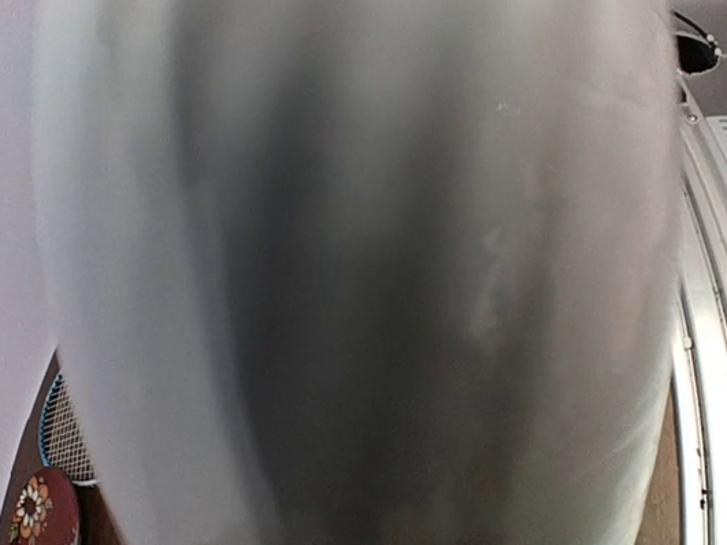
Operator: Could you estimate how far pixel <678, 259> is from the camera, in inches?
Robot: 11 inches
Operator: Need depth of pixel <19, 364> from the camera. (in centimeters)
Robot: 52 centimeters
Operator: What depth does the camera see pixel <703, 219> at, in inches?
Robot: 11 inches
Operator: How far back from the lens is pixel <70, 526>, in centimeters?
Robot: 35 centimeters
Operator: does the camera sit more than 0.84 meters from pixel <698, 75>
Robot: no
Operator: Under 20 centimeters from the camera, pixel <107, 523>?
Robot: no
